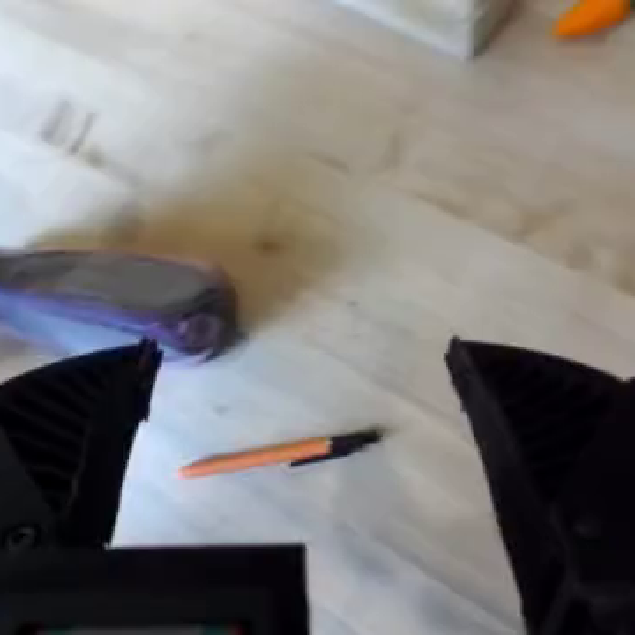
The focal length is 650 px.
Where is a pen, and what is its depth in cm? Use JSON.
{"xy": [277, 457], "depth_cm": 44.8}
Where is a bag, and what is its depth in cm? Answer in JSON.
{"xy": [99, 293], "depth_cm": 41.3}
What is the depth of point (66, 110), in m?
0.564
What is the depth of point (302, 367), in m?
0.463
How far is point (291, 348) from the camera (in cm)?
46.8
